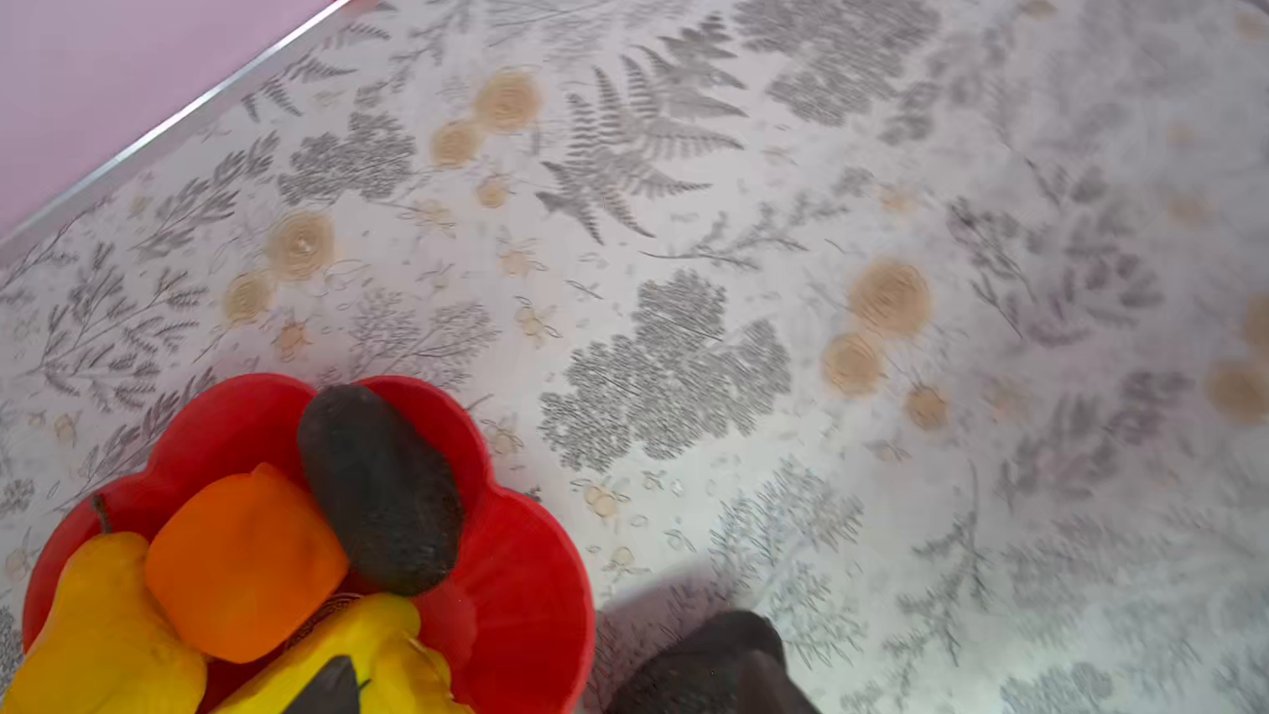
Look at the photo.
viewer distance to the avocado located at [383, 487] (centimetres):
23
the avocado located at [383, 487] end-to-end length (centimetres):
9
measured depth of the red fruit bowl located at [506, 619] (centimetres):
24
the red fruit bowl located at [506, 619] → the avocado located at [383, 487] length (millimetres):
76
